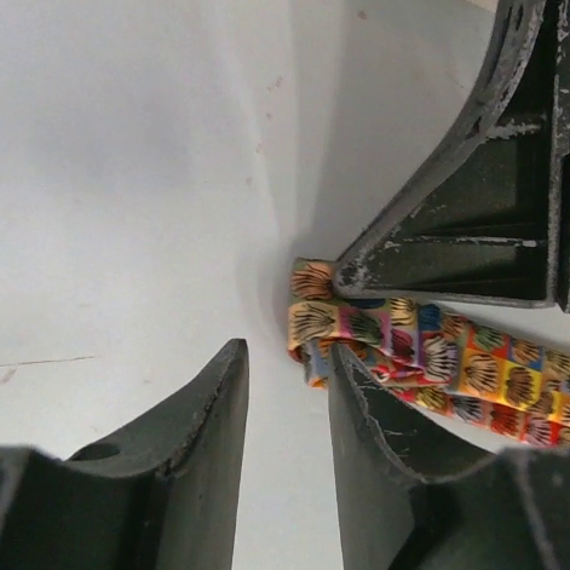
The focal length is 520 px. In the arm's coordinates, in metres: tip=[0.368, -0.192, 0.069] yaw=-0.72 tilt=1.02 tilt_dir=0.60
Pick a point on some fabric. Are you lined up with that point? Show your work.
Fabric: at (485, 378)
Spot straight below the gripper: (226, 349)
Gap right in the picture ≈ 0.120 m
Gap up in the picture ≈ -0.014 m
Picture right, in the arm's axes = (cos(yaw), sin(yaw)) = (cos(-0.72), sin(-0.72)) = (0.752, -0.659)
Picture up, in the arm's axes = (-sin(yaw), cos(yaw)) = (0.659, 0.752)
Move = gap right × picture right + gap up × picture up = 0.120 × (0.752, -0.659) + (-0.014) × (0.659, 0.752) = (0.081, -0.090) m
Goal = tip + move = (0.368, -0.192) + (0.081, -0.090) = (0.449, -0.282) m
Length of the move = √(0.081² + (-0.090)²) = 0.121 m
Lined up (within 0.02 m)? 0.121 ≥ 0.02, so no
